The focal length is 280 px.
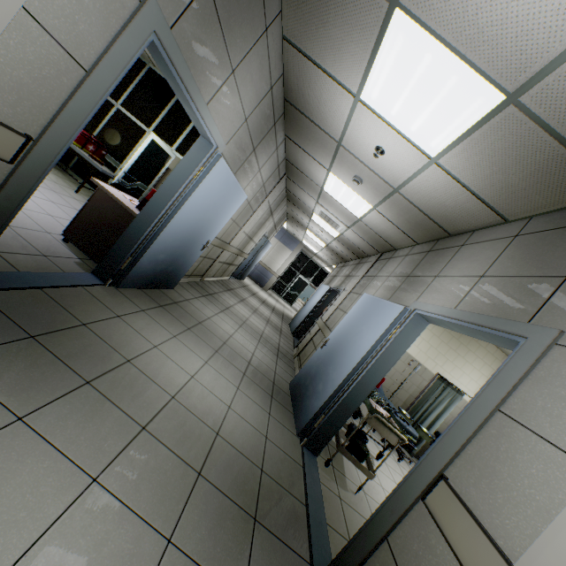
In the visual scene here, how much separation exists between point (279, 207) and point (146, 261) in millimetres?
6029

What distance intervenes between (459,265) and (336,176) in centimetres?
257

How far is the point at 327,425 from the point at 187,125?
7107 millimetres

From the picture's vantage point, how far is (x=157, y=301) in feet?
13.2

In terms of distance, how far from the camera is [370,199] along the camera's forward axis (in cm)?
466

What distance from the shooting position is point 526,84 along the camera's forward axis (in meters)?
1.75

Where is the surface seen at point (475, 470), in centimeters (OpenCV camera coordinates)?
(100, 98, 148)

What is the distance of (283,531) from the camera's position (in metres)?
2.06

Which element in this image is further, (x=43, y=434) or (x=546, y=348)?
(x=546, y=348)

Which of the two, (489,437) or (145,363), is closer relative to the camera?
(489,437)

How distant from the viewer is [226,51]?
2.39 metres

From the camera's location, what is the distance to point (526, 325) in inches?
70.9

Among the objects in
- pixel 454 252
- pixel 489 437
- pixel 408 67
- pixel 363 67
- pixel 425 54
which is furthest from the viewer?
pixel 454 252

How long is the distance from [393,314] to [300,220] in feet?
24.3

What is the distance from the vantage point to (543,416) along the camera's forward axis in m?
1.38

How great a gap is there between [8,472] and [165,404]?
112 cm

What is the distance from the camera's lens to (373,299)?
14.0 feet

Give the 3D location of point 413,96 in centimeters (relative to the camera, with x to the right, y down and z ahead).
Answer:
(110, -157, 239)

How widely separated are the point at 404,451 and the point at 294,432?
4.62 meters

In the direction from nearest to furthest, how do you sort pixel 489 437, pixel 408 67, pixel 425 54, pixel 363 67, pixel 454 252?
pixel 489 437 → pixel 425 54 → pixel 408 67 → pixel 363 67 → pixel 454 252

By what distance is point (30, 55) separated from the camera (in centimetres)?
134

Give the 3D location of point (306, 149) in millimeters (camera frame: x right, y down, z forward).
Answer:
(393, -2245, 4742)
